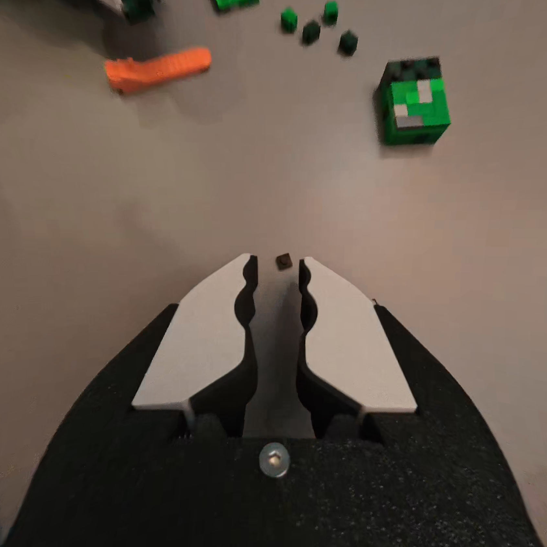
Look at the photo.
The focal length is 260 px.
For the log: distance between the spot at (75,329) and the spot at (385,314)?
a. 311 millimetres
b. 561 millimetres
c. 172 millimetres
c.
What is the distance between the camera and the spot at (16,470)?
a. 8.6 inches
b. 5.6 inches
b.
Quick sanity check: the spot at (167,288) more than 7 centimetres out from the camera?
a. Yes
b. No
a.
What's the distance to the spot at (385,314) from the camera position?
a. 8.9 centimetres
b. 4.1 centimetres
a.
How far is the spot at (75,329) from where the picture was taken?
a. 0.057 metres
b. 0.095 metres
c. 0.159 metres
c.
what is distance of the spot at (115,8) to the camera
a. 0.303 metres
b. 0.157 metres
b.
